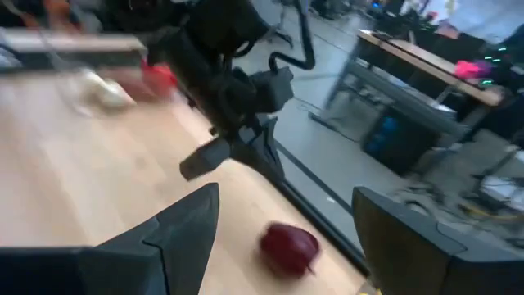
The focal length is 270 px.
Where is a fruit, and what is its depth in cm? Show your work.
Pixel: (288, 247)
Opposite edges: (262, 237), (314, 259)
Apparent size = √((314 - 262)² + (259 - 237)²) = 56 px
Physical size ≈ 7.6 cm
Depth = focal length × physical size / apparent size = 270 × 7.6 / 56 = 36.6 cm
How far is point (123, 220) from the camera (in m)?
0.366
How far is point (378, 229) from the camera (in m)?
0.086
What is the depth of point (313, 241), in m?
0.365
